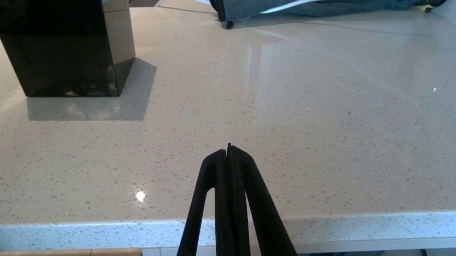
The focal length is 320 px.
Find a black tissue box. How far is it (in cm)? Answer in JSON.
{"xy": [64, 29], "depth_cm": 34.9}
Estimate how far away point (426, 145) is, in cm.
32.5
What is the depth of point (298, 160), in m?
0.310
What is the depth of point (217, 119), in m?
0.361
